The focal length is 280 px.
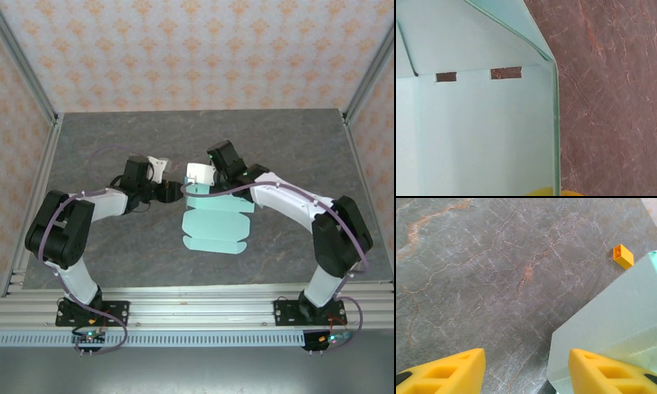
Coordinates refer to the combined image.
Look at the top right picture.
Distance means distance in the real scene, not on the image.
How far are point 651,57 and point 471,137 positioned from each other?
0.255 meters

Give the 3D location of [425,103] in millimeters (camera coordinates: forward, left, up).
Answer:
(160, 54, -3)

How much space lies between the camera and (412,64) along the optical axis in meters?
0.158

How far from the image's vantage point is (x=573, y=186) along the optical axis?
26.2 cm

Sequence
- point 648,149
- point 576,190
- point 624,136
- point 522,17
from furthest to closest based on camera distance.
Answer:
point 648,149 → point 624,136 → point 576,190 → point 522,17

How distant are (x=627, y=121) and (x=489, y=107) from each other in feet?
0.697

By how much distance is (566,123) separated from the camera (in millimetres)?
254

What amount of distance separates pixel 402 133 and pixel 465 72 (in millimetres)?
57

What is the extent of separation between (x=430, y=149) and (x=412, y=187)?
0.026 meters

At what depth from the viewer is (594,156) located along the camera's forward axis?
27.4 cm

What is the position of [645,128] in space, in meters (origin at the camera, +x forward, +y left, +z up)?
(0.314, -0.140, -0.036)

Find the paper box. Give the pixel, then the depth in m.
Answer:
(473,144), 0.137 m

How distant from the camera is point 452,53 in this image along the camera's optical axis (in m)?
0.133

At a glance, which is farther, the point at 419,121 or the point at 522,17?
the point at 419,121

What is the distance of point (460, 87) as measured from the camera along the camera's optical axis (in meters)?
0.140

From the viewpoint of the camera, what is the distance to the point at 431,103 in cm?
15.7

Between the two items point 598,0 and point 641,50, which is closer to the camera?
point 598,0

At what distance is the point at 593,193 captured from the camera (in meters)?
0.276
